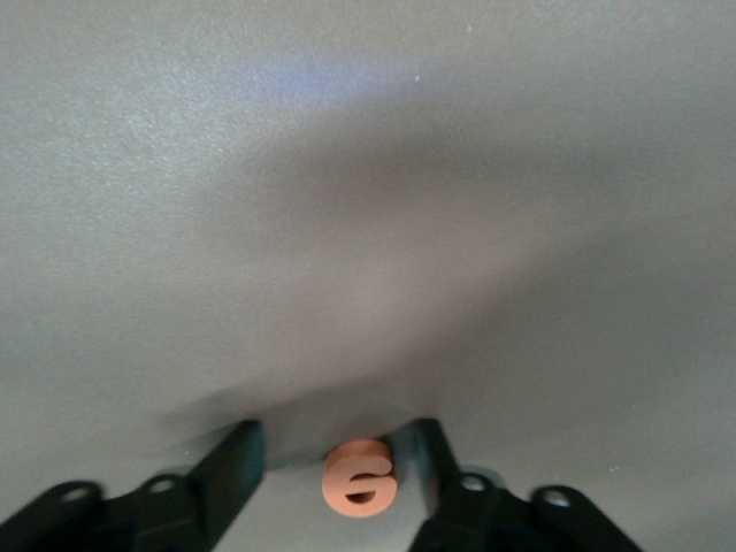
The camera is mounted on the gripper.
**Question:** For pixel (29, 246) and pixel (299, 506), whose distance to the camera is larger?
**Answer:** pixel (299, 506)

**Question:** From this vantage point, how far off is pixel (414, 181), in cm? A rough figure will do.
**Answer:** 13

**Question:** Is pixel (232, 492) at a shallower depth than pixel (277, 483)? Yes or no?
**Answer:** yes

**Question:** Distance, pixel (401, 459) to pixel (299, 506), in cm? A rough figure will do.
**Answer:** 4

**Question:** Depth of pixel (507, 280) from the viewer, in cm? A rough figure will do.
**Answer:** 14

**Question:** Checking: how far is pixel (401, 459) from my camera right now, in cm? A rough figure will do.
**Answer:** 16

